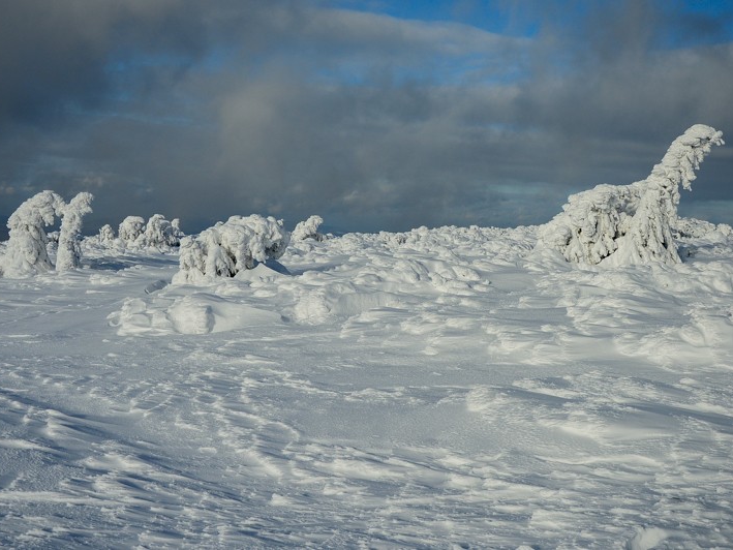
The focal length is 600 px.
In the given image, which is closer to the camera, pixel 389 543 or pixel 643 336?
pixel 389 543

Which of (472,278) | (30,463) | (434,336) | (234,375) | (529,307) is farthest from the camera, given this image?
(472,278)

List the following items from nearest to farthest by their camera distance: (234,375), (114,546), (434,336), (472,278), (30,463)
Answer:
(114,546) < (30,463) < (234,375) < (434,336) < (472,278)

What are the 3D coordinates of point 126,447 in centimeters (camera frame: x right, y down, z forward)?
(-242, 174, 613)

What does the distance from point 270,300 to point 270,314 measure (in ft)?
4.51

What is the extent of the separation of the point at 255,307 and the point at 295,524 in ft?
29.7

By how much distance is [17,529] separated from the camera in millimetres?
4144

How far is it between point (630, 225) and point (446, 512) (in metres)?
18.2

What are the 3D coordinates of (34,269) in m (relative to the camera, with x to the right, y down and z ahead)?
(-12.06, -0.20, 22.11)

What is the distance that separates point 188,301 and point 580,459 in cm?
926

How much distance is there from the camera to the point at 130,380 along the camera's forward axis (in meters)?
8.88

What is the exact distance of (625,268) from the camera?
17.2 metres

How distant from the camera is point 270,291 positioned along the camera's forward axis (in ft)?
49.2

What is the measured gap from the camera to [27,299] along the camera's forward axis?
16.7 metres

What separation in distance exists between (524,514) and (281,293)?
10.9 meters

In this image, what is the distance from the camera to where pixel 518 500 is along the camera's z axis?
4793mm

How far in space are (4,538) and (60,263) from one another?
2091 cm

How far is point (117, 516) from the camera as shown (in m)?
4.48

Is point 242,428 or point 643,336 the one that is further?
point 643,336

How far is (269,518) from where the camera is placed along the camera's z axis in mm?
4572

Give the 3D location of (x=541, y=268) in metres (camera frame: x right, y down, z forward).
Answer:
(5.48, -0.21, 18.64)

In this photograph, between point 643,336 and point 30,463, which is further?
point 643,336

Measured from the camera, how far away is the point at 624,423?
20.4ft
